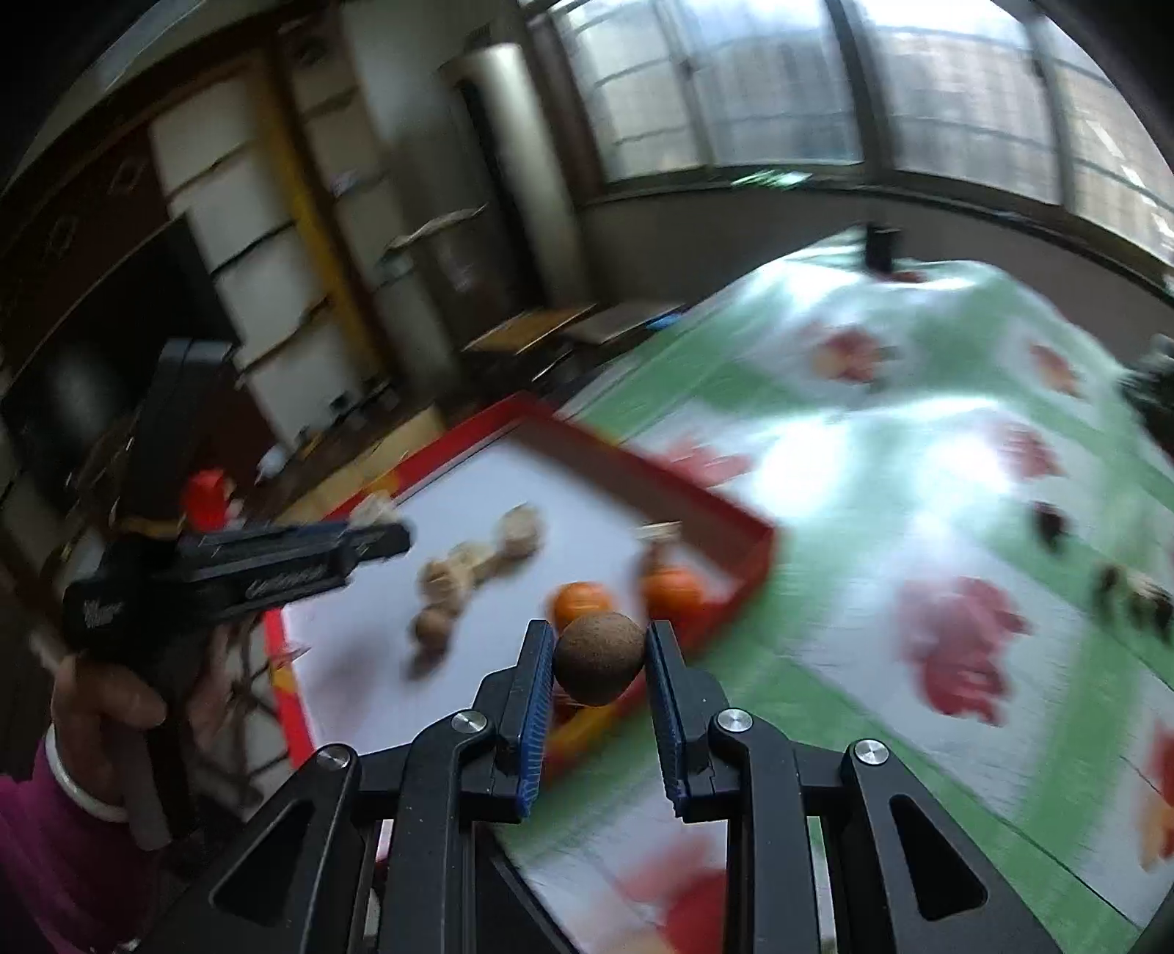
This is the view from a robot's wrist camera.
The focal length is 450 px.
To bring the camera into contact with one of the glossy round orange near (572, 601) or the brown fruit near (601, 647), which needs less travel? Answer: The brown fruit.
When painting this scene from back to front, would the glossy round orange near (572, 601) be painted after the brown fruit near (601, 647)? Answer: No.
